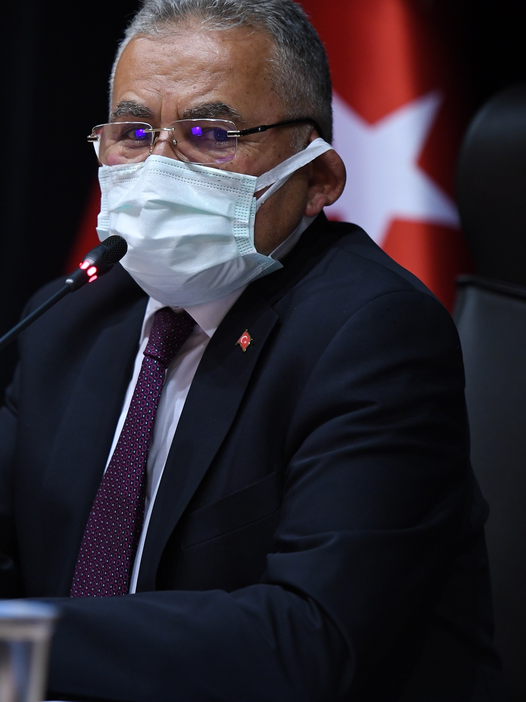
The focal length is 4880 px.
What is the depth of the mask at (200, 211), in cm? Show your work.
Edge pixels: (98, 174), (332, 148)
Actual size ~ 17.6 cm
Size in pixels = sqrt((332 - 98)**2 + (174 - 148)**2) = 235 px
Distance from the camera = focal length * actual size / size in pixels = 4880 * 17.6 / 235 = 365.5 cm
